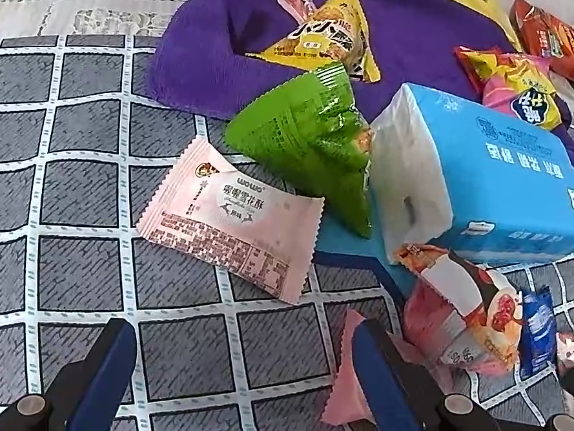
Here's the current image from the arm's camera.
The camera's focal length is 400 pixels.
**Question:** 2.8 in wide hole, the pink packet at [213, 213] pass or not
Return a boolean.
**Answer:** True

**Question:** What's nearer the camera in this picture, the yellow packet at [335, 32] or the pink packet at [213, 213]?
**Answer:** The pink packet, by the look of it.

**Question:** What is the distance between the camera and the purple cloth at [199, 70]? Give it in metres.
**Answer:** Looks like 0.196 m.

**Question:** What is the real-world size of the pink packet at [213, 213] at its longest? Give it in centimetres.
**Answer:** It's about 7.6 cm long.

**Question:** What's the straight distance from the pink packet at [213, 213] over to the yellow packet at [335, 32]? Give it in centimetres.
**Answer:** approx 12.7 cm

